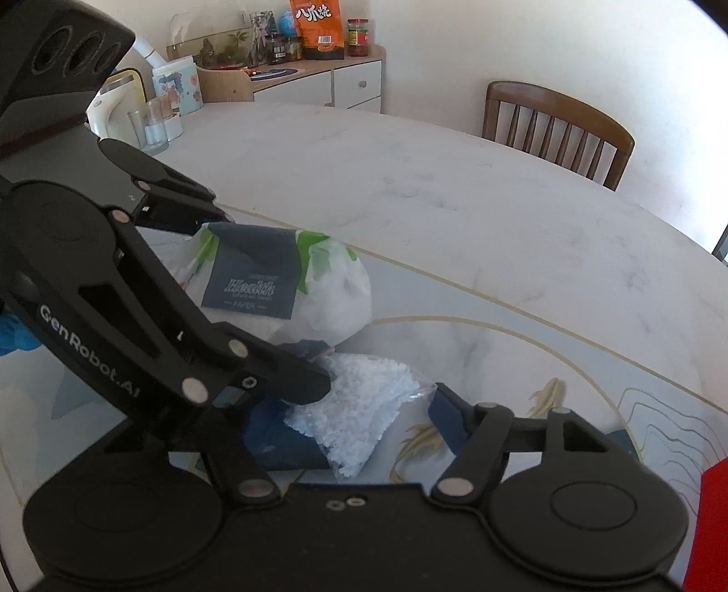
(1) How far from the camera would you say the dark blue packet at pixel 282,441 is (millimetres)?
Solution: Looks like 151 millimetres.
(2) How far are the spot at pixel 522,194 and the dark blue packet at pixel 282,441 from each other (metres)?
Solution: It's about 0.316 metres.
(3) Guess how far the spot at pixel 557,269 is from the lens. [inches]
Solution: It's about 9.2 inches away.
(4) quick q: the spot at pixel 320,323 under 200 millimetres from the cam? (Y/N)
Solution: Y.
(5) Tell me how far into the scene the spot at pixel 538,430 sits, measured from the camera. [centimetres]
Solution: It's 7.7 centimetres away.
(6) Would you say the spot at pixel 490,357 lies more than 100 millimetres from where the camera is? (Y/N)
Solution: Y.
